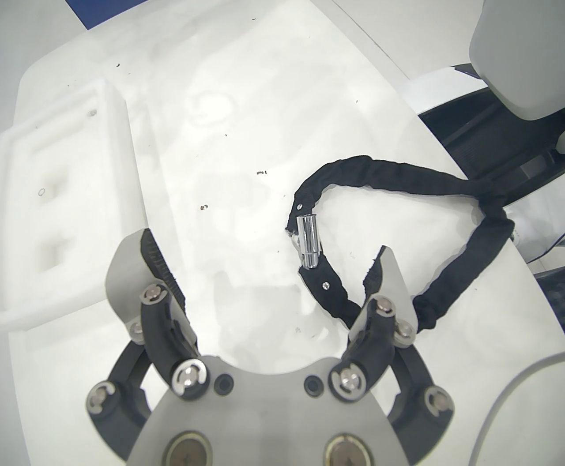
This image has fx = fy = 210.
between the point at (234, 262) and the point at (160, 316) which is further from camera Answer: The point at (234, 262).
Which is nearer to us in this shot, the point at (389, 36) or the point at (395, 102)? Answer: The point at (395, 102).
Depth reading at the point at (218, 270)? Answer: 22.7 centimeters.
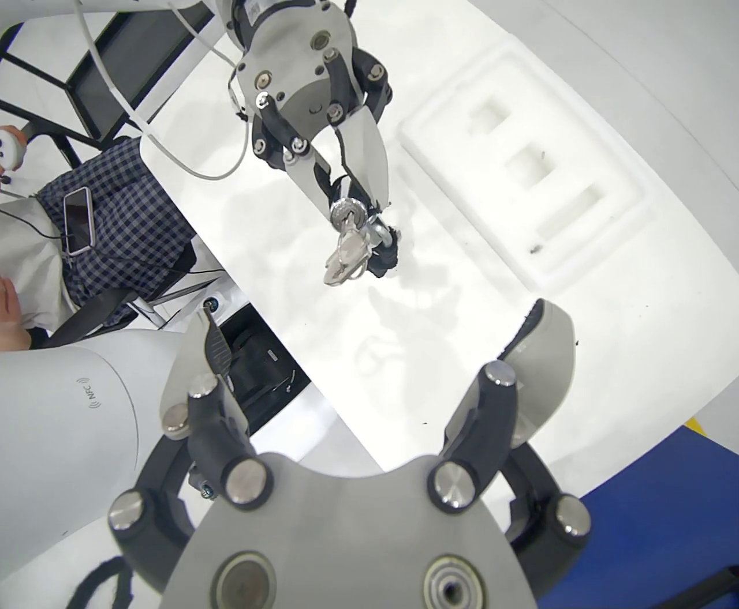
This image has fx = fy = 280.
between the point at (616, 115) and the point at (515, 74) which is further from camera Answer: The point at (616, 115).
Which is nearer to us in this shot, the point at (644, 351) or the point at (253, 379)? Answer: The point at (644, 351).
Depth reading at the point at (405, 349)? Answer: 44.2 centimeters.
